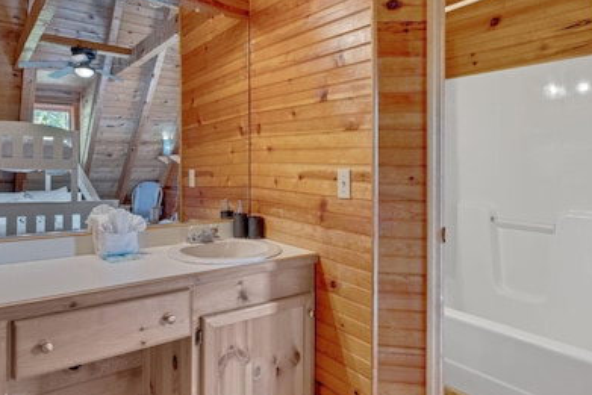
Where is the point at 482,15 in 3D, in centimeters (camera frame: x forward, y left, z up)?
(258, -116, 114)

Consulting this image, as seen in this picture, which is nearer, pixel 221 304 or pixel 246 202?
pixel 221 304

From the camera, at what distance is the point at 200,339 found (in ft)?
5.03

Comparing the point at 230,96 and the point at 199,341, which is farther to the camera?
the point at 230,96

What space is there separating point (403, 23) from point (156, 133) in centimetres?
122

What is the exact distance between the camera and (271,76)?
1.99m

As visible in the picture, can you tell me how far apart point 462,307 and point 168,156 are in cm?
208

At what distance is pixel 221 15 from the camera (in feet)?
6.84

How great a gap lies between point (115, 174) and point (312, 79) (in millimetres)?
953

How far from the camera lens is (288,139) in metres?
1.93

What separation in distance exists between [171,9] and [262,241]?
1.20 metres

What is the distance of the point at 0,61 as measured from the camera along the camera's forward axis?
5.12ft

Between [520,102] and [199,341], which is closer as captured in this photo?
[199,341]

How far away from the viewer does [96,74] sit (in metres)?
1.78

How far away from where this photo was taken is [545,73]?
233 centimetres

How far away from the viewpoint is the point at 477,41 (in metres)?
2.62

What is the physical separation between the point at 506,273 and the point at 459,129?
0.93 m

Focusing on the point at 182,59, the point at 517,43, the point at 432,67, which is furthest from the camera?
the point at 517,43

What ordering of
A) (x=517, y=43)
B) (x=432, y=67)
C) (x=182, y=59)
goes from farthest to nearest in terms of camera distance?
(x=517, y=43) → (x=182, y=59) → (x=432, y=67)

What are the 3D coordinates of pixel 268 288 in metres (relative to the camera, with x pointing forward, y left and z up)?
(1.69, 0.11, -0.35)

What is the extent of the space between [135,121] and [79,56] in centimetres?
36

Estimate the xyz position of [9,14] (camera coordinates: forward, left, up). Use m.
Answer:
(1.58, 1.14, 0.73)

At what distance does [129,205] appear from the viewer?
188 cm
